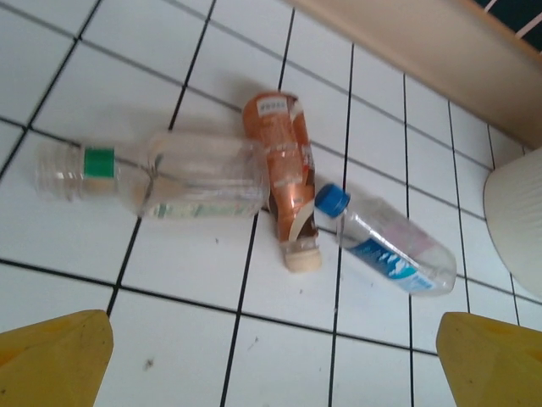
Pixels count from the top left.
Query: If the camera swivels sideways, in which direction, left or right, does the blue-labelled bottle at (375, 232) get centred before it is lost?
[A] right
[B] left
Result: A
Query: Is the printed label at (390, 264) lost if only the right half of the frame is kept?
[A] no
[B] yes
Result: A
